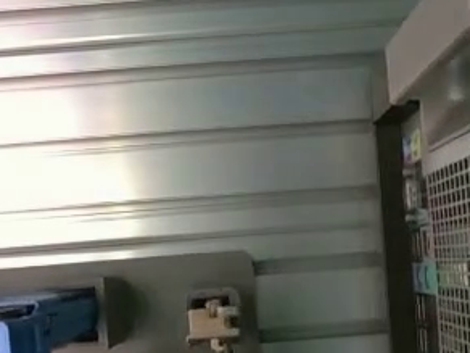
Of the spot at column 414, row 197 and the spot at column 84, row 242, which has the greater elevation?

The spot at column 414, row 197.

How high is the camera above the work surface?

14.7 in.

